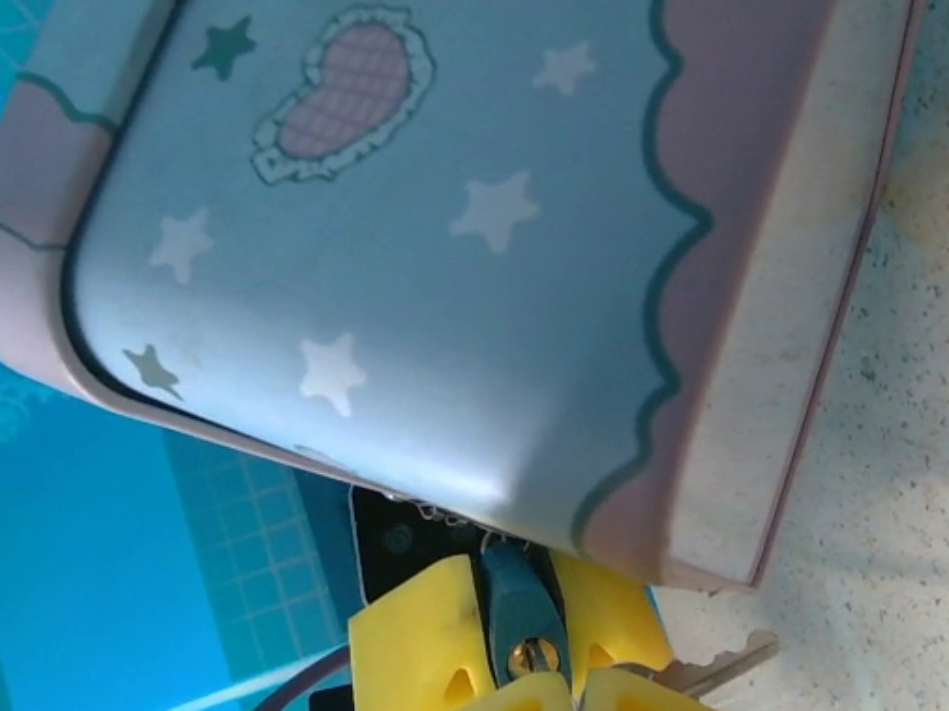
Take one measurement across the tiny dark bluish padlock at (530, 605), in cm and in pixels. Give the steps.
True span ≈ 1.1 cm
Opposite edges: (489, 610), (558, 603)
Span in pixels = √((558 − 489)² + (610 − 603)²) = 69 px
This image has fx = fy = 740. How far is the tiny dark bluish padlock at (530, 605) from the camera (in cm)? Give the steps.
Distance = focal length × true span / span in pixels = 740 × 1.1 / 69 = 11.8 cm
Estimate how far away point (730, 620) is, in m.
0.481
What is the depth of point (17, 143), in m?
0.062
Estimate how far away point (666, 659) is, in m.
0.127
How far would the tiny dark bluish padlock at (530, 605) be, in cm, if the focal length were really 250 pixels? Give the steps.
Distance = focal length × true span / span in pixels = 250 × 1.1 / 69 = 4.0 cm
